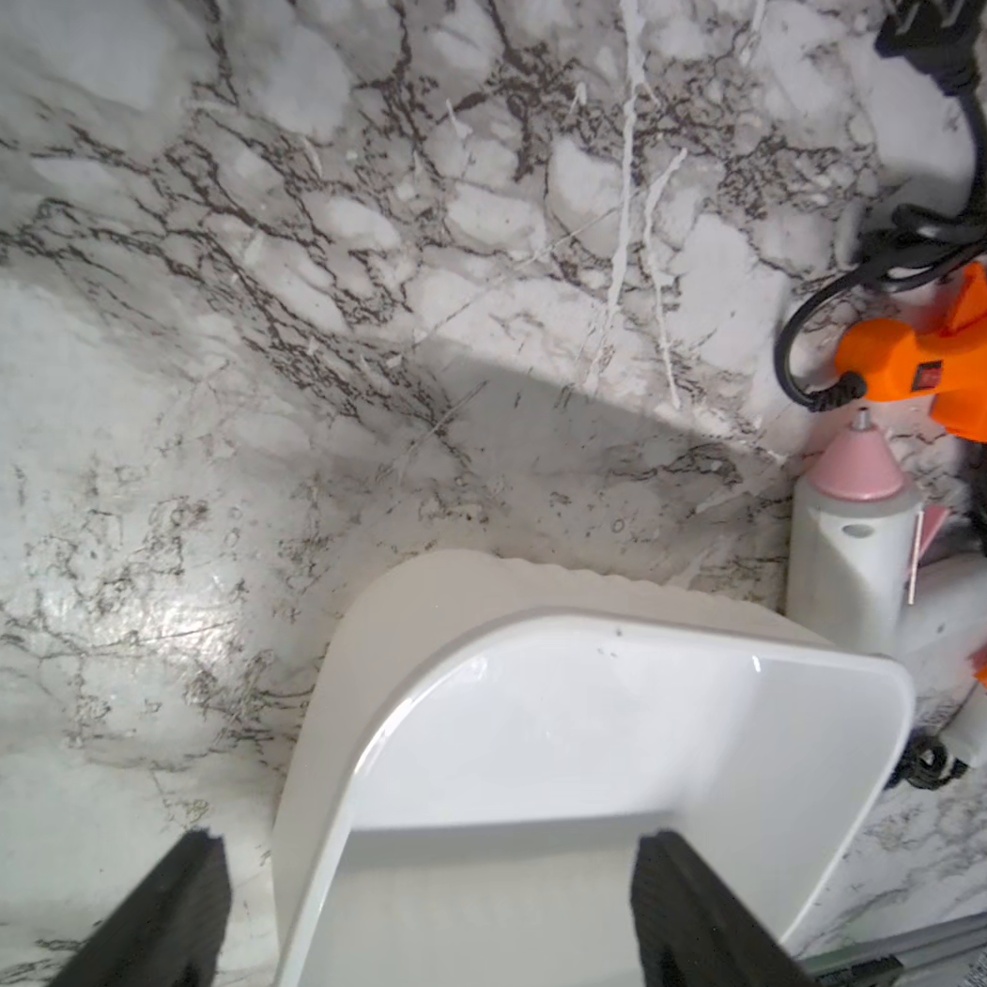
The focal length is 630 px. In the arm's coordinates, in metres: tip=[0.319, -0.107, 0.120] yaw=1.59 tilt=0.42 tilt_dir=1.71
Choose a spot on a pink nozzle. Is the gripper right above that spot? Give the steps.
Pink nozzle: at (854, 472)
Where the gripper would land: (272, 540)
Gap right in the picture ~ 0.217 m
Gap up in the picture ~ -0.003 m
Picture right, in the arm's axes = (cos(yaw), sin(yaw)) = (cos(1.59), sin(1.59)) = (-0.019, 1.000)
Picture up, in the arm's axes = (-sin(yaw), cos(yaw)) = (-1.000, -0.019)
Move = gap right * picture right + gap up * picture up = 0.217 * (-0.019, 1.000) + (-0.003) * (-1.000, -0.019) = (-0.001, 0.217) m
Goal = tip + move = (0.319, -0.107) + (-0.001, 0.217) = (0.318, 0.110) m
Distance to move = sqrt((-0.001)**2 + 0.217**2) = 0.217 m
Lined up (within 0.02 m)? 0.217 >= 0.02, so no
